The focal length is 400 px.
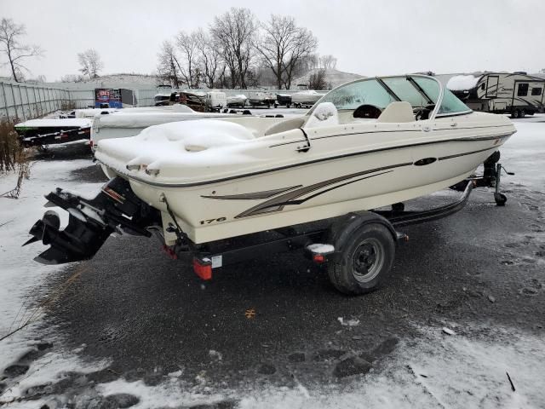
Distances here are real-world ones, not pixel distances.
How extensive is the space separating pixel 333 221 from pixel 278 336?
1056 millimetres

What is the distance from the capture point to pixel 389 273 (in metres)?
3.92

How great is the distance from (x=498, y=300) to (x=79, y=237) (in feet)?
11.3

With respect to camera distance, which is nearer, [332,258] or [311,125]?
[332,258]

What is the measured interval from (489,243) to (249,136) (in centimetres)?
316

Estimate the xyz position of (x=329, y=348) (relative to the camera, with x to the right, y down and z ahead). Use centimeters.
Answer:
(39, 99, 275)

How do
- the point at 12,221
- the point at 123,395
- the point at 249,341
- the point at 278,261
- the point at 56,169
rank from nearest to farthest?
the point at 123,395 → the point at 249,341 → the point at 278,261 → the point at 12,221 → the point at 56,169

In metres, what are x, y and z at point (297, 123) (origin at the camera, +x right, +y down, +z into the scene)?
(0.28, -0.90, 4.46)

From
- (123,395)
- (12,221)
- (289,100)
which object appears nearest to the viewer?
(123,395)

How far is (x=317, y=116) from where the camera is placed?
14.1 feet

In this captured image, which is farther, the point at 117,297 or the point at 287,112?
the point at 287,112

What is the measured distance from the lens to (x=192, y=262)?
300cm

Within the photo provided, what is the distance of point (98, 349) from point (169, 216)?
3.50 ft

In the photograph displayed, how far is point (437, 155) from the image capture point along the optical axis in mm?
3932

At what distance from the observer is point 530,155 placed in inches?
400

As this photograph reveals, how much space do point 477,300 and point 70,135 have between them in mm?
10077

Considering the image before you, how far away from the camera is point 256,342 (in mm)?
2834

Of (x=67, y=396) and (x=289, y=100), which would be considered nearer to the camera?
(x=67, y=396)

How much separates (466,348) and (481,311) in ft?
2.01

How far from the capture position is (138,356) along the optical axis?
271cm

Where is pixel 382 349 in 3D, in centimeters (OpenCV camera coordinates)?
(75, 99, 274)

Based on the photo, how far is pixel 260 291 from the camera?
3613mm

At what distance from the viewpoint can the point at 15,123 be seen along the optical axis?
12164mm
